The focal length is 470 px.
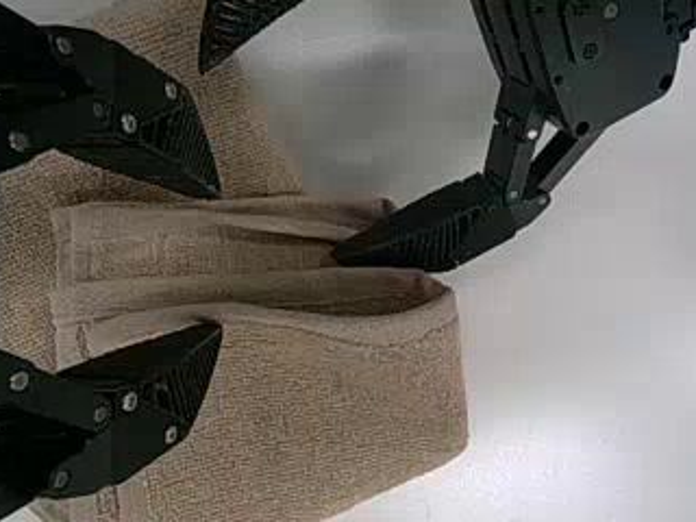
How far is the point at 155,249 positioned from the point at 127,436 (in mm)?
101

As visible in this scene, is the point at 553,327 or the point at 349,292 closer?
the point at 349,292

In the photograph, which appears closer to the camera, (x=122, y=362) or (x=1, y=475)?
(x=1, y=475)

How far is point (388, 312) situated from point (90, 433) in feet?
0.447

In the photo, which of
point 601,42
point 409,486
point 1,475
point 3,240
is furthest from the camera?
point 409,486

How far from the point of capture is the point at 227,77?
8.82 inches

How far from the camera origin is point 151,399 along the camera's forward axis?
0.483 ft

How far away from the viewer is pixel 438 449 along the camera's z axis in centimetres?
24.1

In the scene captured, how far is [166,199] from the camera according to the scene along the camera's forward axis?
0.225 m

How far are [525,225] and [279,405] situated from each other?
5.63 inches

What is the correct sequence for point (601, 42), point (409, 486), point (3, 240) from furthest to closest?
point (409, 486)
point (3, 240)
point (601, 42)

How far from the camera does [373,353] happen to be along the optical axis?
22.5 cm

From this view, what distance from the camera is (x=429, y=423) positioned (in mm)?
238

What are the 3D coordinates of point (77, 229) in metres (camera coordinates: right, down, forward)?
(-0.117, -0.014, 0.215)

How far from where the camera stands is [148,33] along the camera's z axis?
0.701 feet

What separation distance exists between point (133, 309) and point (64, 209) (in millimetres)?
52

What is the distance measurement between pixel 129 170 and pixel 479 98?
192 mm

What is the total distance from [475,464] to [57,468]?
244 mm

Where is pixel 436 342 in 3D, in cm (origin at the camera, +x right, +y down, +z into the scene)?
(4.3, 3.9, 22.6)

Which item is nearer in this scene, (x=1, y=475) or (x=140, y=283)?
(x=1, y=475)

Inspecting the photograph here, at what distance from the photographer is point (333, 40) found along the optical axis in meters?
0.243

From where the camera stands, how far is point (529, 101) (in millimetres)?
175

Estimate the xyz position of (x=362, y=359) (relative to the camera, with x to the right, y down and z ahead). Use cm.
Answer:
(0.7, 4.7, 22.6)
